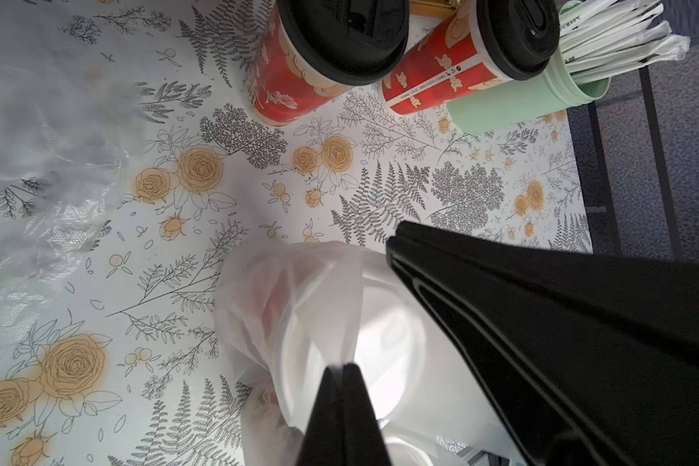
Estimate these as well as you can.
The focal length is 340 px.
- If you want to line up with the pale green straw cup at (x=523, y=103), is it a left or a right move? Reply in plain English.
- To grasp the pale green straw cup at (x=523, y=103), the jaws have to slide right.
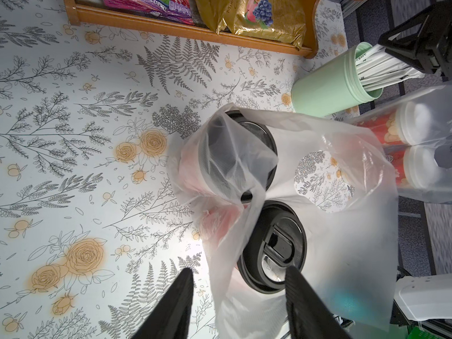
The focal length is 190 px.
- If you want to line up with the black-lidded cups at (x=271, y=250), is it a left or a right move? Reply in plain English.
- To grasp the black-lidded cups at (x=271, y=250), the jaws have to slide right.
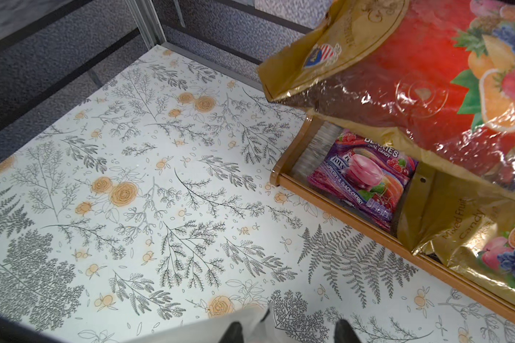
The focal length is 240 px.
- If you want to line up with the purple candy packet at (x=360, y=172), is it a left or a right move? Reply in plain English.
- To grasp the purple candy packet at (x=360, y=172), the jaws have to slide right.
